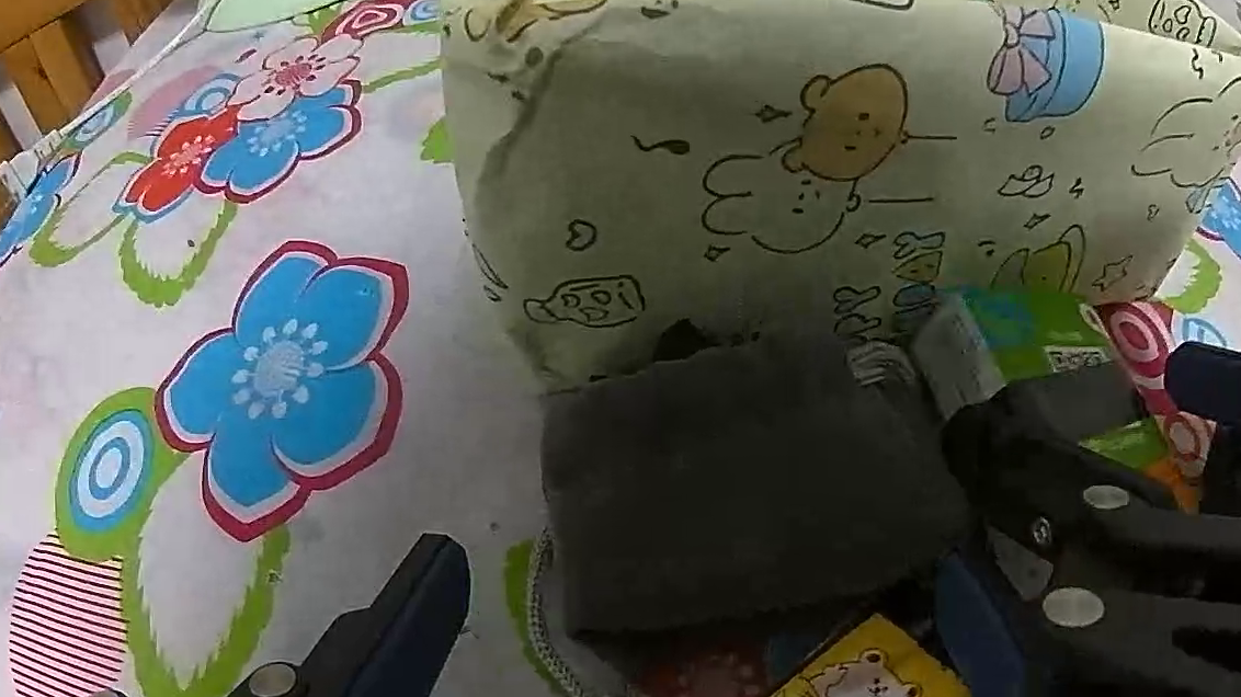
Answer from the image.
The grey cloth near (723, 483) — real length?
close to 7.7 centimeters
